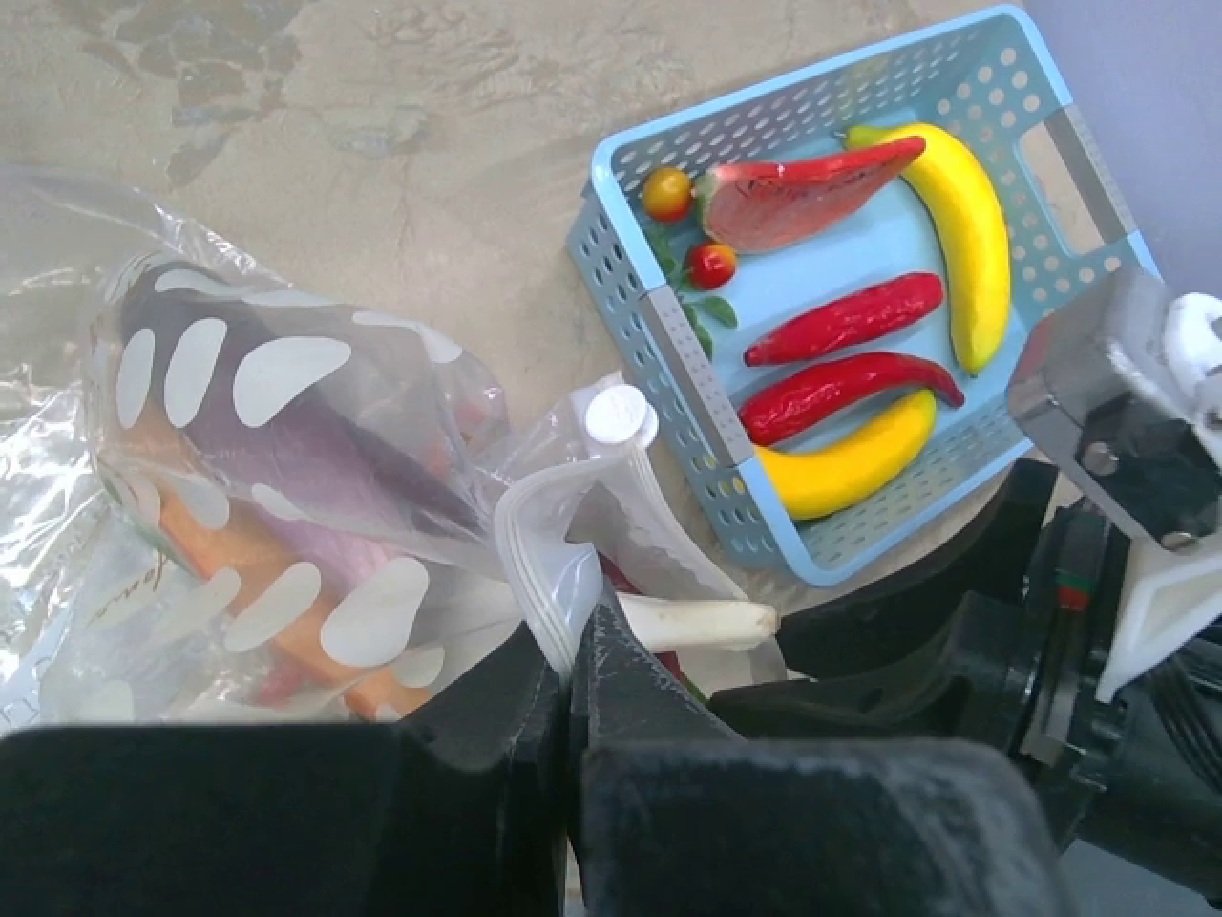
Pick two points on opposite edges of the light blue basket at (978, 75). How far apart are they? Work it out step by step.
True size ≈ 20.9 cm
Opposite edges: (773, 81), (976, 486)
Apparent size = sqrt((976 - 773)^2 + (486 - 81)^2) = 453 px
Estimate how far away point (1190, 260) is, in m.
0.559
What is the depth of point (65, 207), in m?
0.306
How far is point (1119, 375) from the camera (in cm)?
12.0
